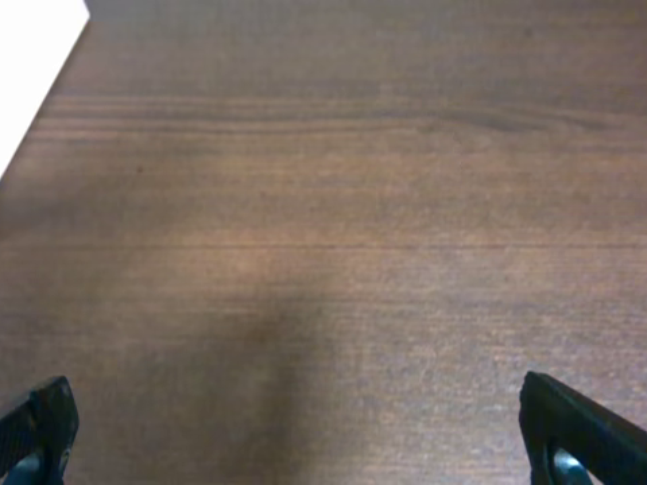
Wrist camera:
Comparing how far pixel <200, 43> and pixel <70, 233> are from the camera, the nearer is pixel <70, 233>.
From where the picture was taken, pixel <494, 315> is about 19.6 cm away.
A straight line from pixel <200, 43> to pixel <494, 315> would be 23.6 cm long.
